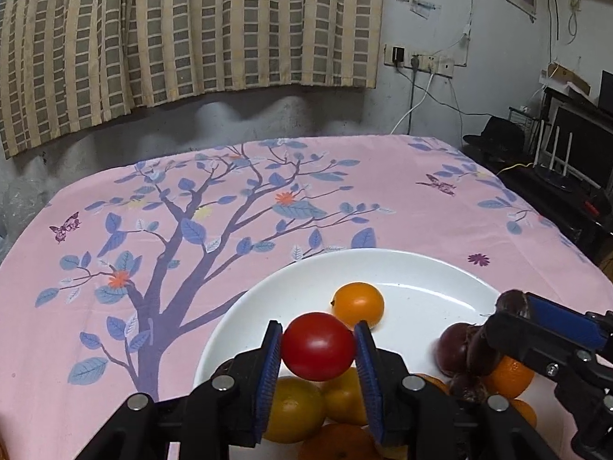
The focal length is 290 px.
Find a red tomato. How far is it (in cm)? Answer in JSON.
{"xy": [318, 346], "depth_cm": 10.8}
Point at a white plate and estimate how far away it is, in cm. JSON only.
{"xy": [418, 270], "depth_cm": 24.7}
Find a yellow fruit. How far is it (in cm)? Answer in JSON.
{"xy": [295, 410], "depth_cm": 12.6}
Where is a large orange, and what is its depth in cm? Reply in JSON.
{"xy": [339, 459], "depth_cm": 11.5}
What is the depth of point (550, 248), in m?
0.308
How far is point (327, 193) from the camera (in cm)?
39.5
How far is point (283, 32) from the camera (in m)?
0.702
